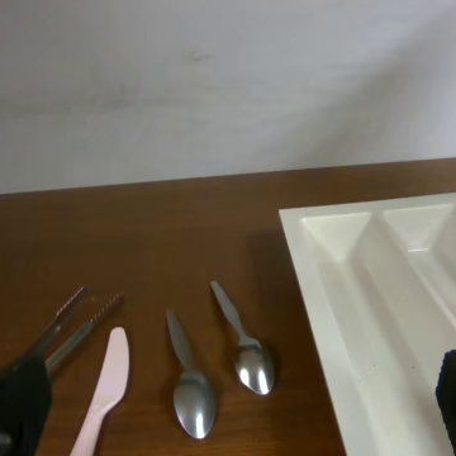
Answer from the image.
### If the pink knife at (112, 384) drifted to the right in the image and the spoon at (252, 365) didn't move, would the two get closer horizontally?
Yes.

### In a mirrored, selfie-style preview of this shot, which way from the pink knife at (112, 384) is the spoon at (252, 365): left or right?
Left.

